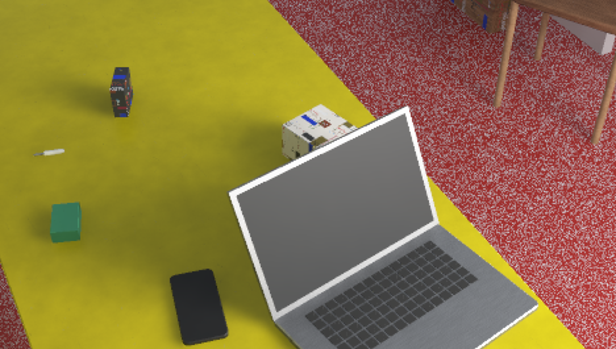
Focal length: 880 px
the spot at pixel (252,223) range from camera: 1.29 m
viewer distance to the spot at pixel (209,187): 1.57 m
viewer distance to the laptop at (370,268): 1.41 m
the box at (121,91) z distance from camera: 1.68 m
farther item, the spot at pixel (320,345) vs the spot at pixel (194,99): the spot at pixel (194,99)
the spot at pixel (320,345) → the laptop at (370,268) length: 0.18 m
